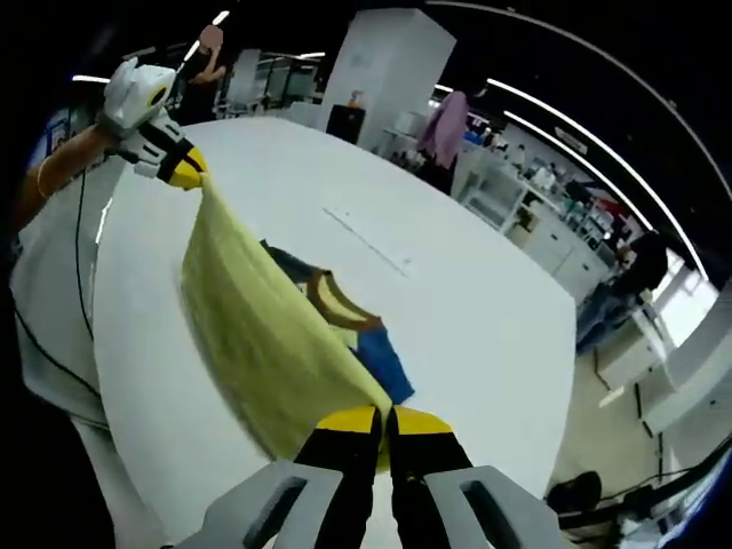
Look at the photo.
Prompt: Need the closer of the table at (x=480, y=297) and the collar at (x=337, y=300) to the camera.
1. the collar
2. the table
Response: 1

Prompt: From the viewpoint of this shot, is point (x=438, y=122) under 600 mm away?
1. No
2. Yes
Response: 1

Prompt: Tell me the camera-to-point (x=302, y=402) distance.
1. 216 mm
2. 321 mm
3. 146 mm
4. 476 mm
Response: 3

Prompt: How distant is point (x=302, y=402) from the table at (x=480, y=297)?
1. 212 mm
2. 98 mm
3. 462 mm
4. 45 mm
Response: 3

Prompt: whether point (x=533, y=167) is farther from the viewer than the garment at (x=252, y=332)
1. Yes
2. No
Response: 1

